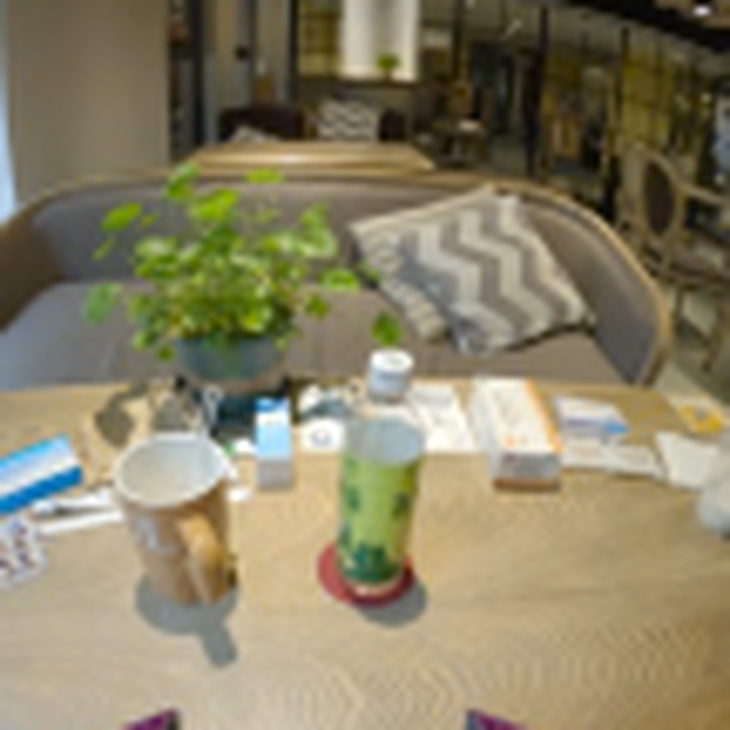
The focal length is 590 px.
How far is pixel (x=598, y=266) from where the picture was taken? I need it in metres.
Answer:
1.51
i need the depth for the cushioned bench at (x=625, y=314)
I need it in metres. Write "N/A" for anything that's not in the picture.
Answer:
1.42
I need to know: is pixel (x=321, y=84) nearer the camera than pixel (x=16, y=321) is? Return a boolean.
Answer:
False
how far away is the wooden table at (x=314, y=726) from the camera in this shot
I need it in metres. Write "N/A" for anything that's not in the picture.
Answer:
0.37
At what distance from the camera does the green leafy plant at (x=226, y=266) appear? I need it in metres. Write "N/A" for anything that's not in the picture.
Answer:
0.62
